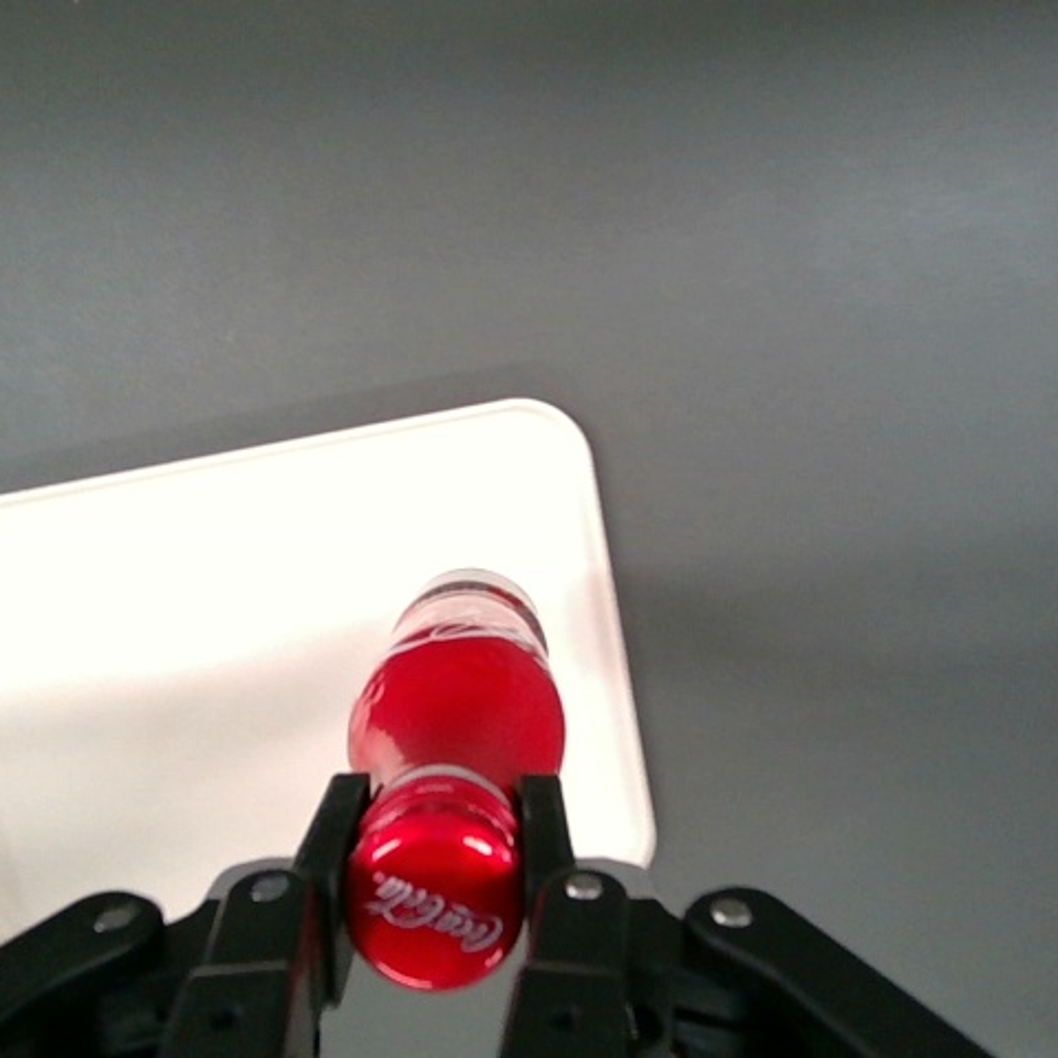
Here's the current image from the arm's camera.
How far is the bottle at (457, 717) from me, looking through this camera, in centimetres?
15.8
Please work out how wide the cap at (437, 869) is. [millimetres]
25
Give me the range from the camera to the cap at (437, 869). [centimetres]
11.9
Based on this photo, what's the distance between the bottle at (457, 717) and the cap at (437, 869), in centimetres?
4.1
